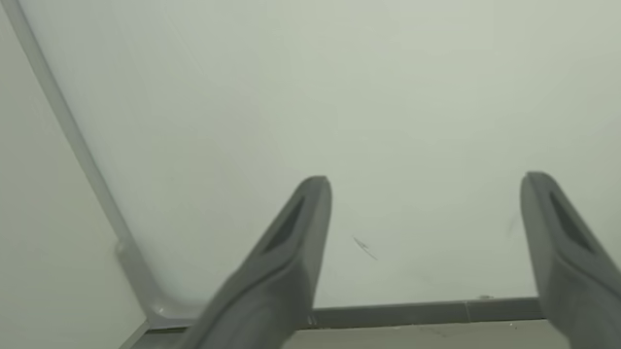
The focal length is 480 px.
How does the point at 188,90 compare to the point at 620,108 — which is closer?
the point at 620,108

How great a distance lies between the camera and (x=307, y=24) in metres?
0.776

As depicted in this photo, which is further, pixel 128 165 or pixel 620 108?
pixel 128 165

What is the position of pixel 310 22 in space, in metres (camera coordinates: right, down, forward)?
(0.003, -0.232, 0.773)

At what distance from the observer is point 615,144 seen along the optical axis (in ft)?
2.145

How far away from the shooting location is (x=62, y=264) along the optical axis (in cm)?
97.5

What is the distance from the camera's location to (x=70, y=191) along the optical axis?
102.7cm

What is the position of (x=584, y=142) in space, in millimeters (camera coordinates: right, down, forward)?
(408, -51, 671)

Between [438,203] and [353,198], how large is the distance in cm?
15.4

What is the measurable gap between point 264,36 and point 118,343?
2.240ft

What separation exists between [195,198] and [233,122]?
0.641 ft

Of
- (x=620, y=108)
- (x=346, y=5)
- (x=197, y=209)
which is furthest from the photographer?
(x=197, y=209)

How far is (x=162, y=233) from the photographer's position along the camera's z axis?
108.0 centimetres

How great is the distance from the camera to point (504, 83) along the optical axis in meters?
0.685

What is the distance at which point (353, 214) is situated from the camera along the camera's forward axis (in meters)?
0.881

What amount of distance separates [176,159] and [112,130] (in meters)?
0.139

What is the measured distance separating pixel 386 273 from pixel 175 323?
0.484 m

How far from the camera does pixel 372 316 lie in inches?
37.75

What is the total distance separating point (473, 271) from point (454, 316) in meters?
0.113

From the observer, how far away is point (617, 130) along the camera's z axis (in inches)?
25.40

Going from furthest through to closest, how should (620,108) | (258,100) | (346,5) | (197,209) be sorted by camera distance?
(197,209), (258,100), (346,5), (620,108)

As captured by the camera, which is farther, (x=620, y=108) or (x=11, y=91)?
(x=11, y=91)

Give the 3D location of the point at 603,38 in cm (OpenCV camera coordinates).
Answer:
(39.3, -18.8, 60.9)
